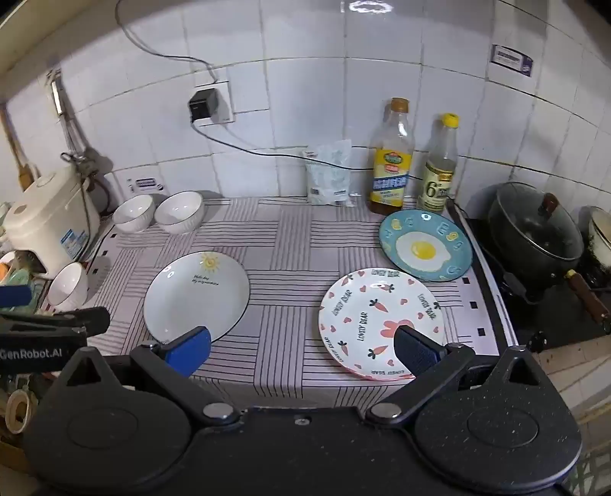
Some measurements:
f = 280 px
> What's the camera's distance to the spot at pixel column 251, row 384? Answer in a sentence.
From the viewpoint of this photo, the spot at pixel column 251, row 384 is 13.9 in away.
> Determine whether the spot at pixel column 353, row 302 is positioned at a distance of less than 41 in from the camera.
Yes.
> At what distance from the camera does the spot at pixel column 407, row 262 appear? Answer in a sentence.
The photo places the spot at pixel column 407, row 262 at a depth of 18.2 in.
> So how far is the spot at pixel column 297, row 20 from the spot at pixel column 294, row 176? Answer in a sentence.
Taking depth into account, the spot at pixel column 297, row 20 and the spot at pixel column 294, row 176 are 12.9 in apart.
